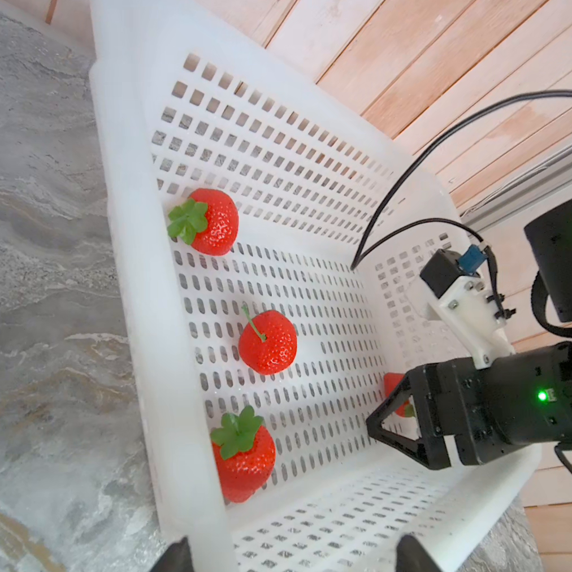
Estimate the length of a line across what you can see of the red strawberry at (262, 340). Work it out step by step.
Actual size ≈ 3.7 cm
Endpoints: (240, 338), (296, 343)
Size in the image = √((296 − 240)² + (343 − 338)²) = 56 px
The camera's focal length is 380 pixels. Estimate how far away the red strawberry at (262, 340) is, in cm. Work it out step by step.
Depth = focal length × actual size / size in the image = 380 × 3.7 / 56 = 25.1 cm
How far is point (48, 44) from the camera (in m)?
0.240
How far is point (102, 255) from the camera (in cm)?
21.9
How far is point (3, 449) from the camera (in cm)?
16.1
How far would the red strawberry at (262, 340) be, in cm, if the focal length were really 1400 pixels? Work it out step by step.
Depth = focal length × actual size / size in the image = 1400 × 3.7 / 56 = 92.5 cm
